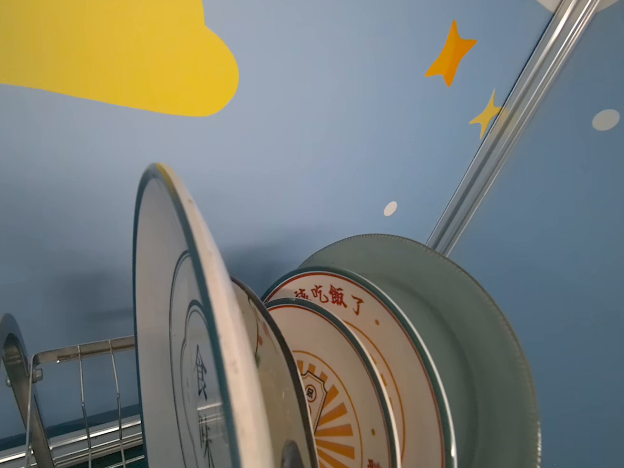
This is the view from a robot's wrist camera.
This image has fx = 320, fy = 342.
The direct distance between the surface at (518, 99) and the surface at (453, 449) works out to 54.4 cm.
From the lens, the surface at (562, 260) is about 54.0 cm away.
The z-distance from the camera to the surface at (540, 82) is 54.7 cm.
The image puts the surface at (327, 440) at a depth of 20.2 cm.
